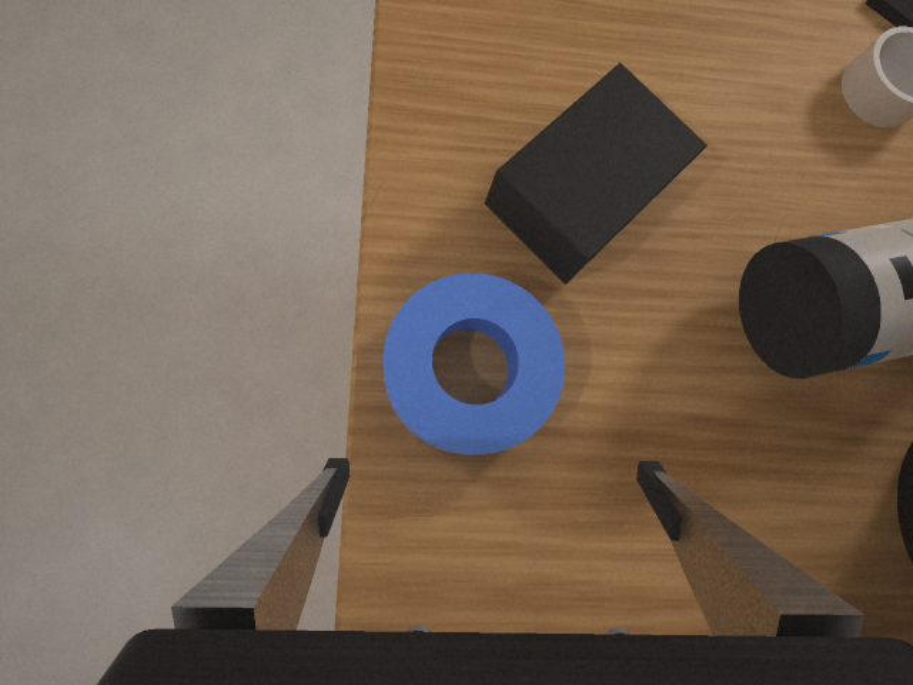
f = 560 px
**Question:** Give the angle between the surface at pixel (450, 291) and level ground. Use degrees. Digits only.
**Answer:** 0

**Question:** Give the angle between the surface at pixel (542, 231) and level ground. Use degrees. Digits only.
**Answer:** 90

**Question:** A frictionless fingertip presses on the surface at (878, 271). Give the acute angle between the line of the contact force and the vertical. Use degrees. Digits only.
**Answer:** 9

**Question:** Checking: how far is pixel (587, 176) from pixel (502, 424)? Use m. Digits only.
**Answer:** 0.099

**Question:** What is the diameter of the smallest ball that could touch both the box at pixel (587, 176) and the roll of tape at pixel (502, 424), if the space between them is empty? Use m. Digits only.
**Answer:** 0.021

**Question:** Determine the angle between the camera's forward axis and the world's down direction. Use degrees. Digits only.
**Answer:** 13

